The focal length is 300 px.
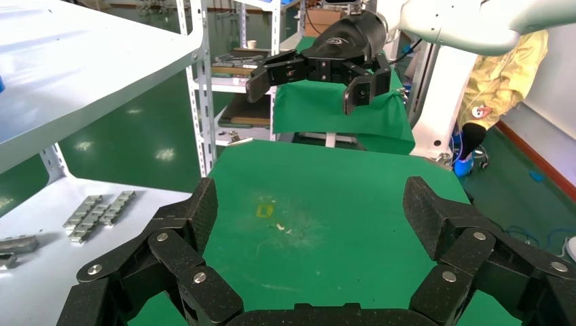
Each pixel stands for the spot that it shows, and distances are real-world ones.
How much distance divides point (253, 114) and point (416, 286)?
1581mm

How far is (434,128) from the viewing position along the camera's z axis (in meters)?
1.847

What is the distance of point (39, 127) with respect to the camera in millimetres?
274

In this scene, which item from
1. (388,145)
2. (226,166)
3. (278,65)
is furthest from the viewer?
(388,145)

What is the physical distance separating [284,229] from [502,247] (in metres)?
0.466

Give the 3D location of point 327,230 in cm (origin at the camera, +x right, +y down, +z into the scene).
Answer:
(7.3, 12.1, 55.8)

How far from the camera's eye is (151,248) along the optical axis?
0.337 ft

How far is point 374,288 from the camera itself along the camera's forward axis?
18.18 inches

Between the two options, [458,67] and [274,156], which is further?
[458,67]

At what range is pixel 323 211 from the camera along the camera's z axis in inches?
23.61

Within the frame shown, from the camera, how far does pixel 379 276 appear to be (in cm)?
48.1

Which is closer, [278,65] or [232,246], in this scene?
[278,65]

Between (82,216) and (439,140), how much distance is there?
1.887m

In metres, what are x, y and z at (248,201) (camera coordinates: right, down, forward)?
(-0.082, 0.072, 0.612)

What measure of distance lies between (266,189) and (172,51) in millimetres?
326

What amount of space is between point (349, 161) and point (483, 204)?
1668 mm

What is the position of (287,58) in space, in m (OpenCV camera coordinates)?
(-0.001, -0.129, 0.349)

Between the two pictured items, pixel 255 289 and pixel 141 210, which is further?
pixel 141 210

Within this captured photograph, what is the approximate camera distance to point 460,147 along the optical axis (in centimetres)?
200.5

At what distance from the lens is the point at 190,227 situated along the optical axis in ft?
0.393

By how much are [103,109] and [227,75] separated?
1.439 m

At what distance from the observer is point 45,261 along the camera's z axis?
589 millimetres

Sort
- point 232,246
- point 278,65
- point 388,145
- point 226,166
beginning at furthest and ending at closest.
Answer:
point 388,145
point 226,166
point 232,246
point 278,65
